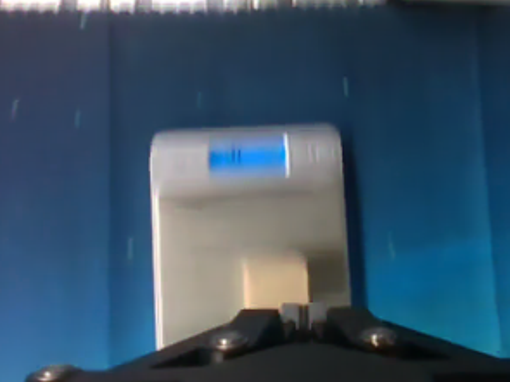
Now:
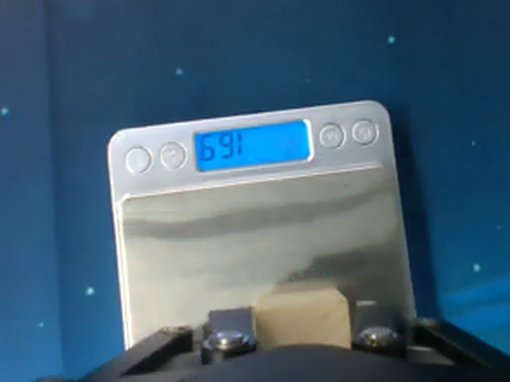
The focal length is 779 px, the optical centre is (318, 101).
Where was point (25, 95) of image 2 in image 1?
[90, 106]
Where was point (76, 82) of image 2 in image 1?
[127, 99]
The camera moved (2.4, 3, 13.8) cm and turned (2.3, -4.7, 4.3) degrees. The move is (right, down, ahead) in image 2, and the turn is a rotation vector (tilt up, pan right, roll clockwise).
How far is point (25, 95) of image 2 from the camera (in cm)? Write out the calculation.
In image 1: (90, 106)
Lens distortion: small
Without the rotation = (90, 106) rotated by (-2.3, 4.7, -4.3) degrees = (160, 151)
Disparity in x = 160 - 25 = 135 px
Pixels from centre = 160 - 318 = -158 px
Depth = (focal length * move right - pixels from centre * move ahead) / disparity = (779 * 2.4 - (-158) * 13.8) / 135 = (1869.6 - (-2180.4)) / 135 = 4050 / 135 = 30.0 cm
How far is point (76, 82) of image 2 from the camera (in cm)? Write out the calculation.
In image 1: (127, 99)
Lens distortion: small
Without the rotation = (127, 99) rotated by (-2.3, 4.7, -4.3) degrees = (195, 142)
Disparity in x = 195 - 76 = 119 px
Pixels from centre = 195 - 318 = -123 px
Depth = (focal length * move right - pixels from centre * move ahead) / disparity = (779 * 2.4 - (-123) * 13.8) / 119 = (1869.6 - (-1697.4)) / 119 = 3567 / 119 = 30.0 cm
